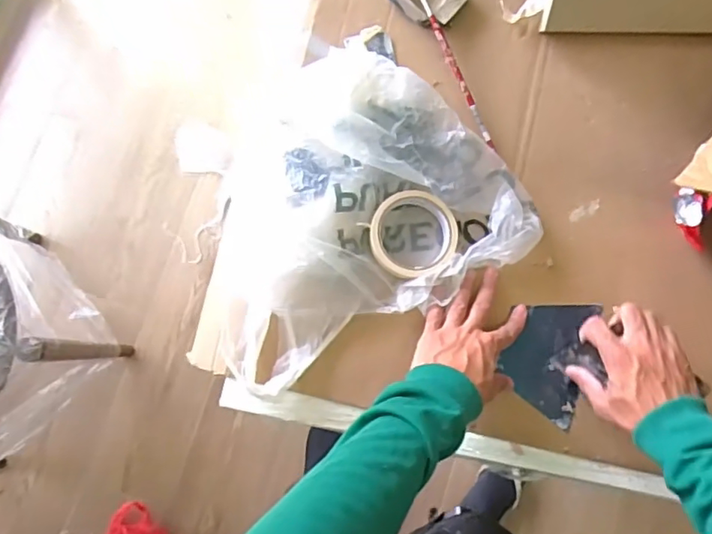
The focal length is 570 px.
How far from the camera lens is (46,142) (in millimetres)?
1511

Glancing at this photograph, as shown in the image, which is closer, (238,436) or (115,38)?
(238,436)

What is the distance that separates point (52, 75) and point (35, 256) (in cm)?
54.9

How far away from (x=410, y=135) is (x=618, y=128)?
258 millimetres

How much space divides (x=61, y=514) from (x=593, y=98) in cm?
137.4

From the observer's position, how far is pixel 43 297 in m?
1.306

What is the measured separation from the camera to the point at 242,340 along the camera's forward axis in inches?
23.96

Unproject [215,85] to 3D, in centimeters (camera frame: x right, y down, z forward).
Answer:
(-37.6, -48.9, 155.6)

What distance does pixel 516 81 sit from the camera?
2.226 ft

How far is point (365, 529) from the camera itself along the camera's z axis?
0.372m

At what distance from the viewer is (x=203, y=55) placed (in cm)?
154.6

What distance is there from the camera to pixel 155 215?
4.743 feet

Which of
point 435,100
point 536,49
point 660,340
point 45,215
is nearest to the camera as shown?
point 660,340

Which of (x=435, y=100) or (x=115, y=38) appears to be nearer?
(x=435, y=100)

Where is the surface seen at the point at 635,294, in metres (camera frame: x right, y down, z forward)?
(0.314, 0.031, 0.619)

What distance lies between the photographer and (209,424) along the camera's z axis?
1340 millimetres

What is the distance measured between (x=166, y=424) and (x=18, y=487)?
35.3cm

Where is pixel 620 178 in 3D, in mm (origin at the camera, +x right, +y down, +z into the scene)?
(310, -103, 647)

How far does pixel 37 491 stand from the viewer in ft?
4.343

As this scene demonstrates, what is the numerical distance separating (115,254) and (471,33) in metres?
1.057

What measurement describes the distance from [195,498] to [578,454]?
0.993 meters

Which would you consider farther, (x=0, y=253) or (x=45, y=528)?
(x=45, y=528)

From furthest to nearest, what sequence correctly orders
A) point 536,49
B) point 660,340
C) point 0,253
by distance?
point 0,253 → point 536,49 → point 660,340
